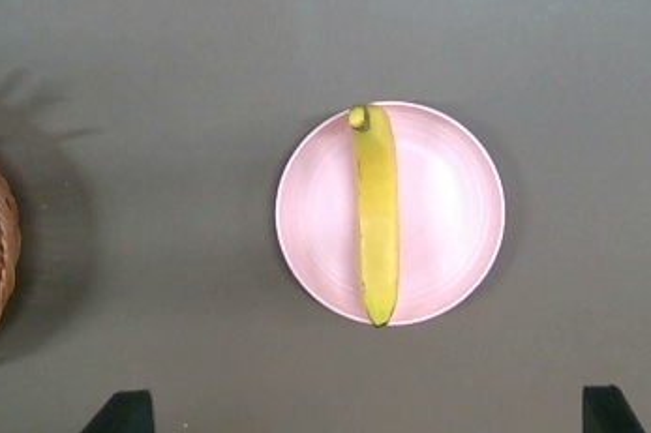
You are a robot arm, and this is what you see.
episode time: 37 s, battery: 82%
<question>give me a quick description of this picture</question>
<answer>A yellow banana lies across a round pink plate on a grey surface, with part of a brown woven object at the left edge and two dark gripper tips at the bottom.</answer>
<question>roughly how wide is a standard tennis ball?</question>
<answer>A standard tennis ball is about 6.7 cm across.</answer>
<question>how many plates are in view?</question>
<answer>Just one</answer>
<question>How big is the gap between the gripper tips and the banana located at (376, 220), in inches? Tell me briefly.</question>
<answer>The Euclidean distance from the gripper fingertips to the banana located at (376, 220) is 17.4 inches.</answer>
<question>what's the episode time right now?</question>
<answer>The episode time is 37 s.</answer>
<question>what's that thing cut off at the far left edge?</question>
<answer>Part of a brown woven object</answer>
